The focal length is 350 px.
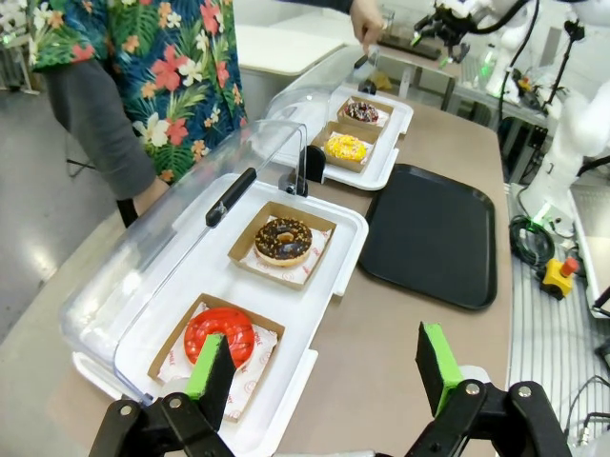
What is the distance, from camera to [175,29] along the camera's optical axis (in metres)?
0.494

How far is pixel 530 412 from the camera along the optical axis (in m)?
0.075

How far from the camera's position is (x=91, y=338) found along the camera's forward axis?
28.2cm

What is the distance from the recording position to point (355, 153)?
0.731m

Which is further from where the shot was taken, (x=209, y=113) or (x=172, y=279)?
(x=209, y=113)

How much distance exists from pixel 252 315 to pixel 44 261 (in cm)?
168.0

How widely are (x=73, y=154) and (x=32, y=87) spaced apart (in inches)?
75.20

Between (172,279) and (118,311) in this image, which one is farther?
(172,279)

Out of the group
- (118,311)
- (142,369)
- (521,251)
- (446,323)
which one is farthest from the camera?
(521,251)

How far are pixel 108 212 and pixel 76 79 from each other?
160.6 centimetres

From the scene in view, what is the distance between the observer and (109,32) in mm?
405

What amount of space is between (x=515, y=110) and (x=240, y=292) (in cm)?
134.9

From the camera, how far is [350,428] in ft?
1.272

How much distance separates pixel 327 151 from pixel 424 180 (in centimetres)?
23.0

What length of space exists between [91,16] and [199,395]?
0.523 m

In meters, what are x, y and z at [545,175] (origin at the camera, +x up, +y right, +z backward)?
(0.175, 0.727, -0.856)

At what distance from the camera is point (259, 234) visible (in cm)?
56.2

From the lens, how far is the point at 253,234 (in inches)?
22.51

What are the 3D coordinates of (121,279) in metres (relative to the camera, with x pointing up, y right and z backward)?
(-0.047, -0.187, -0.317)

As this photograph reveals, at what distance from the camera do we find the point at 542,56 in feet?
4.989

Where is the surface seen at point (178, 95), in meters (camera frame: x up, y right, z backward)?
(0.250, -0.228, -0.563)

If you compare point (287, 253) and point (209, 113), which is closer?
point (287, 253)

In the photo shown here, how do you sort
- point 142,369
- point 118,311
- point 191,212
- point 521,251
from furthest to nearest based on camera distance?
point 521,251 > point 142,369 > point 191,212 > point 118,311
